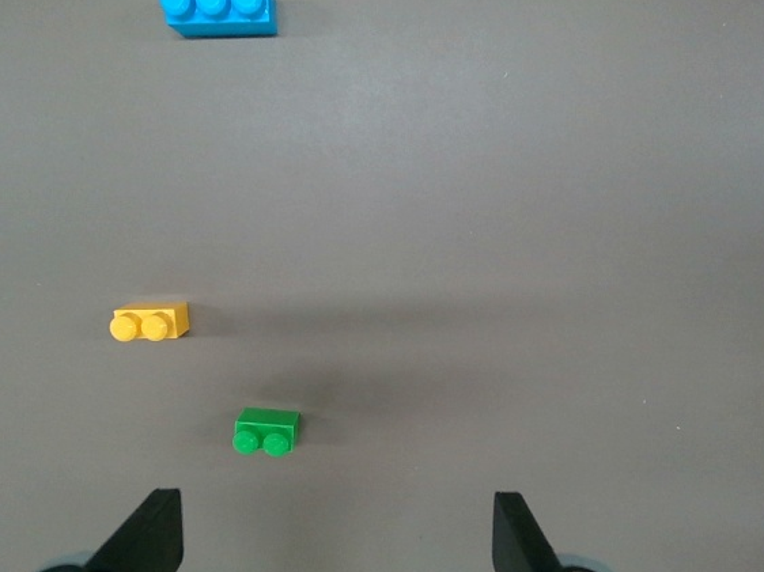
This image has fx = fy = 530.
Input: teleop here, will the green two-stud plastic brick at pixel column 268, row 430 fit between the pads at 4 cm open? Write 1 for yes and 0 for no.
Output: 0
